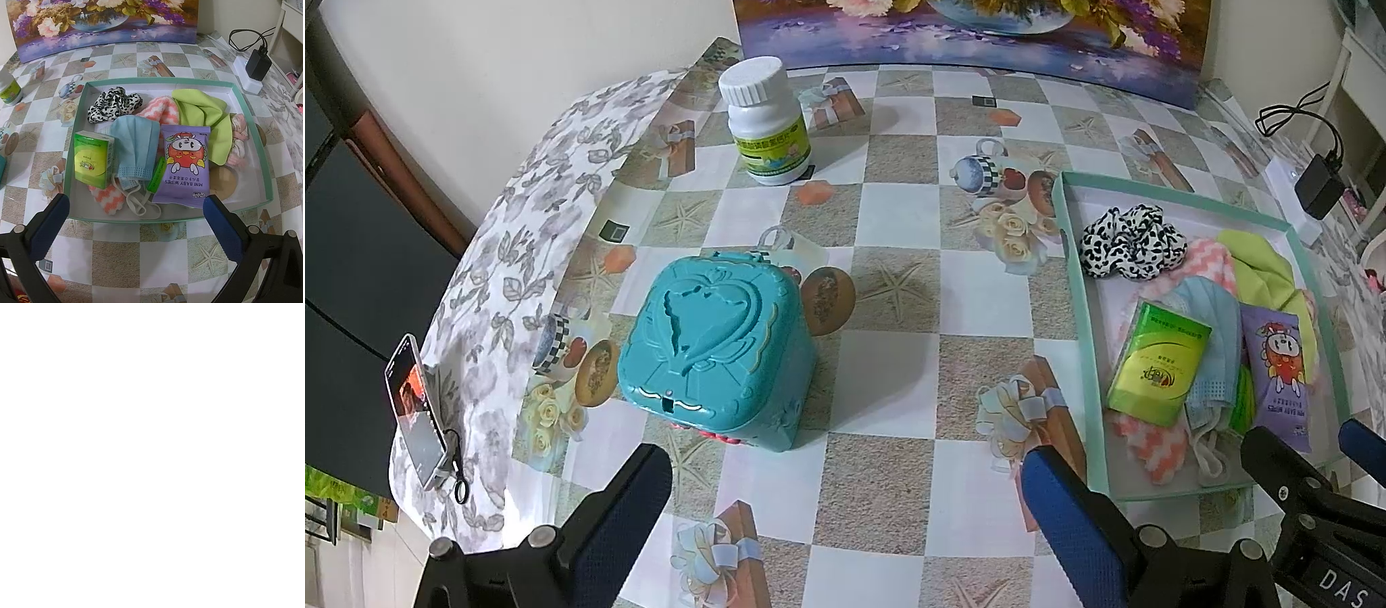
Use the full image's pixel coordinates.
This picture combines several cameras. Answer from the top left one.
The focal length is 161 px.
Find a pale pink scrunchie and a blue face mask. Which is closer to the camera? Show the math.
Pale pink scrunchie: at (238, 133), depth ≈ 21.2 cm
Blue face mask: at (134, 147), depth ≈ 18.9 cm
Compare the depths: 18.9 < 21.2
Closer to the camera: blue face mask
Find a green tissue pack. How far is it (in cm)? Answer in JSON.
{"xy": [92, 162], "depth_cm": 18.1}
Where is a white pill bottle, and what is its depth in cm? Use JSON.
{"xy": [7, 89], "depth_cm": 26.9}
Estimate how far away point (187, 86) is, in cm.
27.8
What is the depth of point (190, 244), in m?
0.17
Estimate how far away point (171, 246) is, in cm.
17.5
